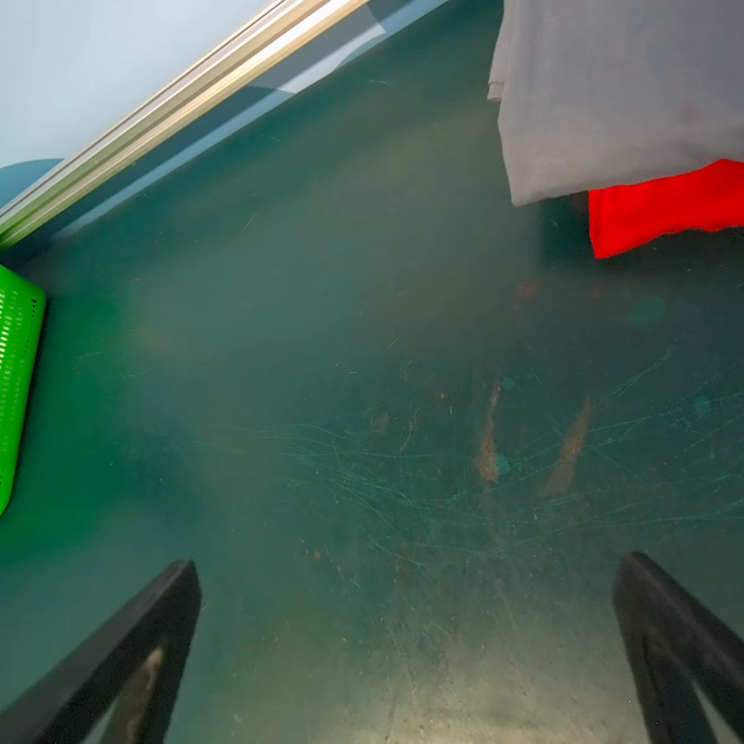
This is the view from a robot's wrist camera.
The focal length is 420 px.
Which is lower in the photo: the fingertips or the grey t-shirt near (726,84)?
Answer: In the photo, the fingertips appear lower than the grey t-shirt near (726,84).
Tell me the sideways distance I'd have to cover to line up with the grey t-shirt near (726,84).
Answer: About 5.7 inches right.
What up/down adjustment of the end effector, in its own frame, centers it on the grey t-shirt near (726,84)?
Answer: Move 4.0 inches up.
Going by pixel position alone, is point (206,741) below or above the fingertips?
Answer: Point (206,741) appears below the fingertips in the shot.
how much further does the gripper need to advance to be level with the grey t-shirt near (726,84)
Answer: 5.5 inches forward.
